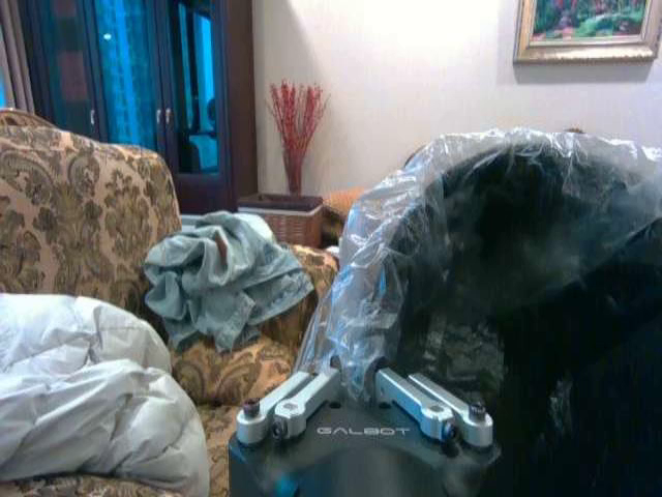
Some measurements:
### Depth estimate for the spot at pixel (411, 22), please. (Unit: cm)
I'd estimate 228.8 centimeters.

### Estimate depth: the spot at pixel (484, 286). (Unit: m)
Estimated at 0.280 meters.

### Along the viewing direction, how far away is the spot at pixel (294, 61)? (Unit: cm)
I'd estimate 246.5 centimeters.

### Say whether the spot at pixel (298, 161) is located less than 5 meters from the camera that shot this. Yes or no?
yes

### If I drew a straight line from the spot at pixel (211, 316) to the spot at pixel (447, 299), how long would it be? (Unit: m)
Approximately 0.880 meters.

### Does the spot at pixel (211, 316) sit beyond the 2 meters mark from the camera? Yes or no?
no

